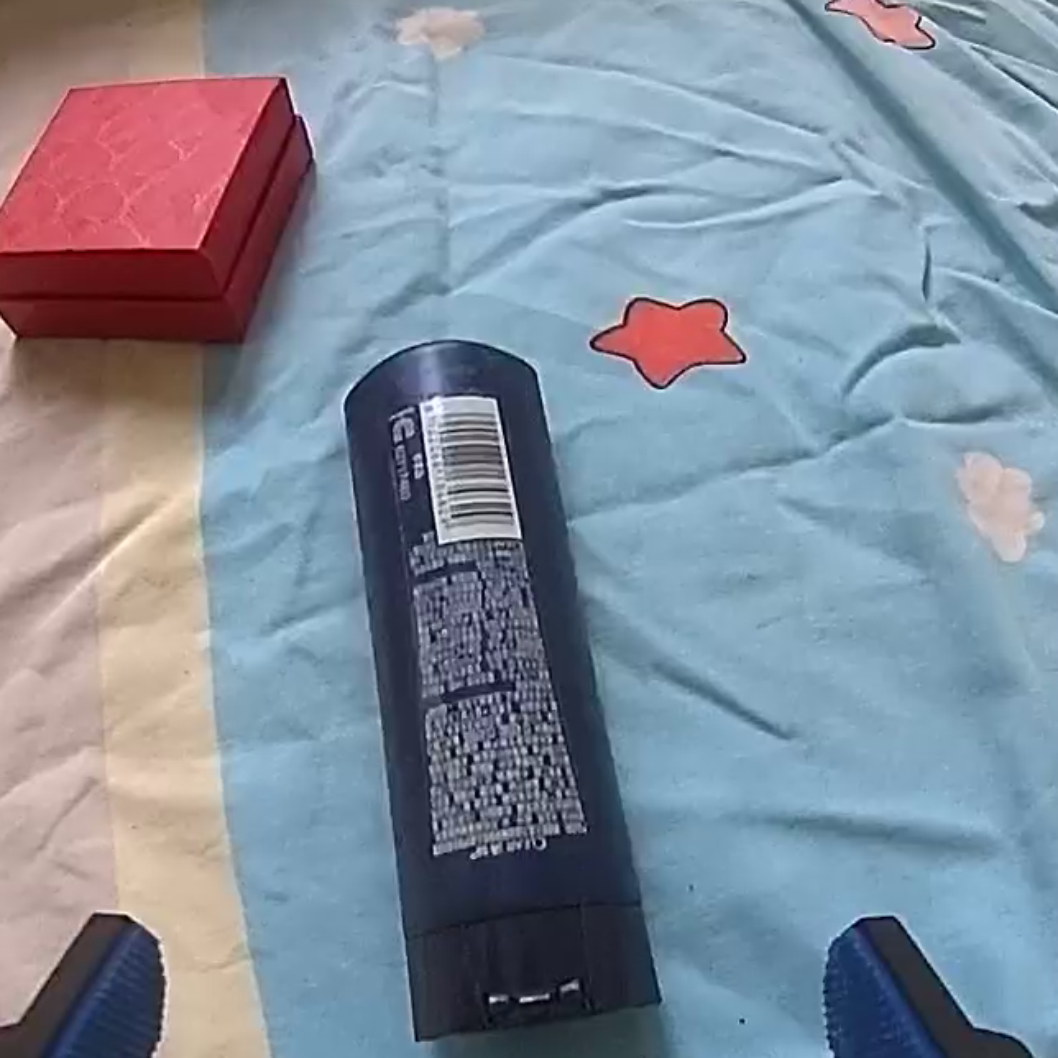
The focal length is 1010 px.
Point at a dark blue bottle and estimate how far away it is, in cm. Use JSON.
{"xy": [488, 679], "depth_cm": 17.5}
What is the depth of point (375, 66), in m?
0.27
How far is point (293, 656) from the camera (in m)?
0.21
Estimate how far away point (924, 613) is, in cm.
20.0
